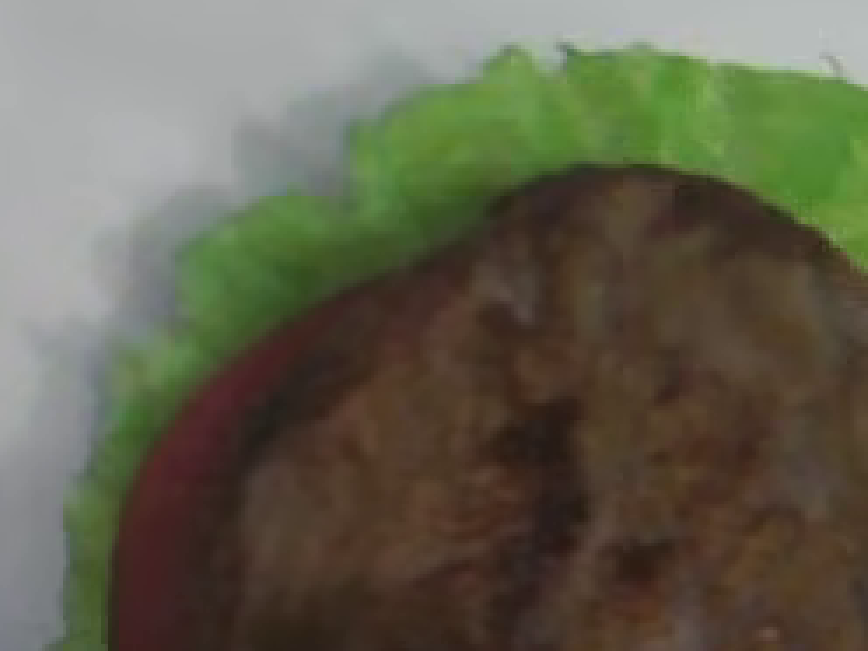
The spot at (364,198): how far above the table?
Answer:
It's 0.024 metres up.
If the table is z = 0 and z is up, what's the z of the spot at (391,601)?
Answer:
Its height is 0.041 metres.
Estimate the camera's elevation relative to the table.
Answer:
The camera is at 0.206 metres.
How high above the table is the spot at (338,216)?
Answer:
It's 0.023 metres up.
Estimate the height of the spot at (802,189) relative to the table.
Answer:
Its height is 0.026 metres.
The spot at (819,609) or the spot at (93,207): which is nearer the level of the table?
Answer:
The spot at (93,207) is lower.
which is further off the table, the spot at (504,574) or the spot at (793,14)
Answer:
It's the spot at (504,574).
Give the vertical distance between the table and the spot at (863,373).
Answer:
Its height is 0.042 metres.
